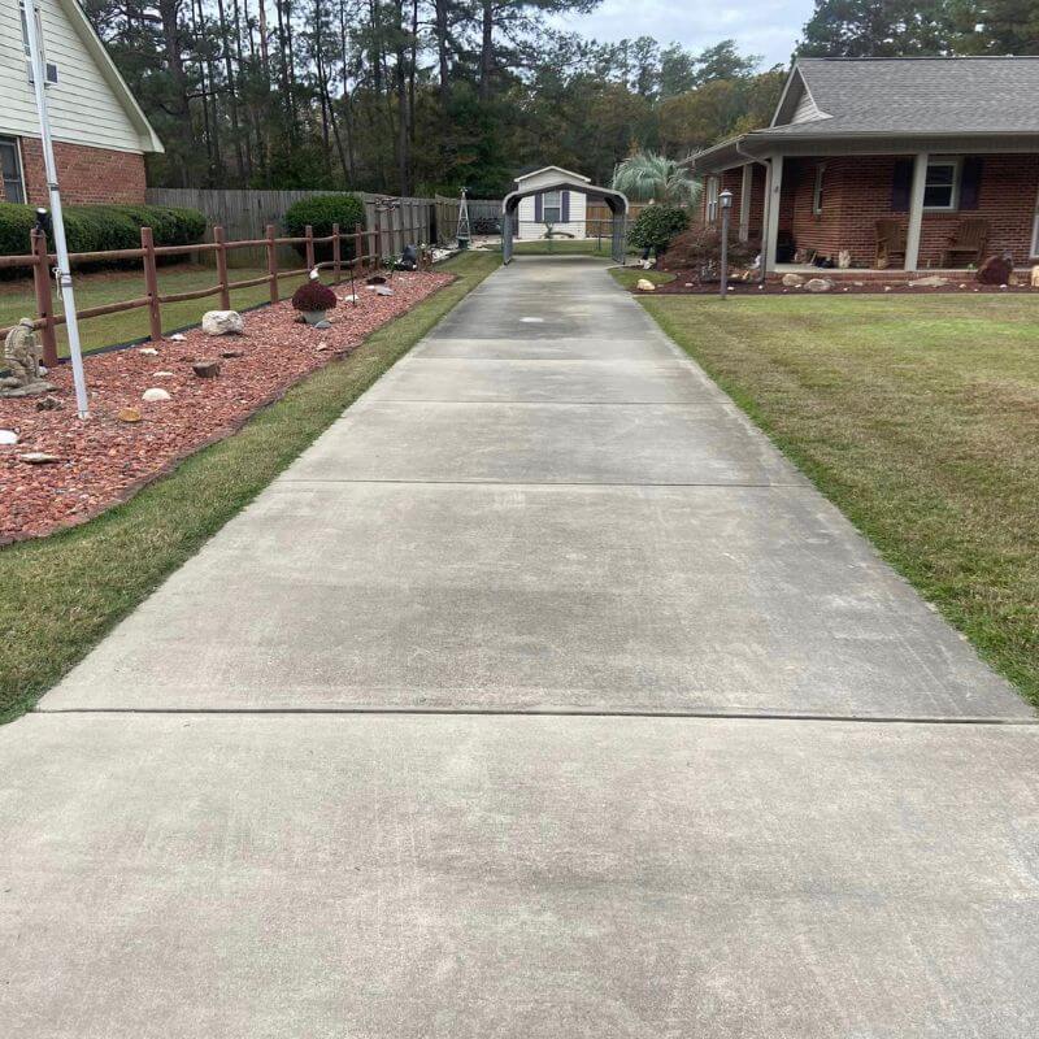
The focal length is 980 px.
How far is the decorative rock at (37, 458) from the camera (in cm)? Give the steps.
Opposite edges: (19, 458), (60, 458)
True size: about 25.1 cm
Apparent size = 60 - 19 = 41 px
Distance from the camera = focal length * true size / apparent size = 980 * 25.1 / 41 = 600.0 cm
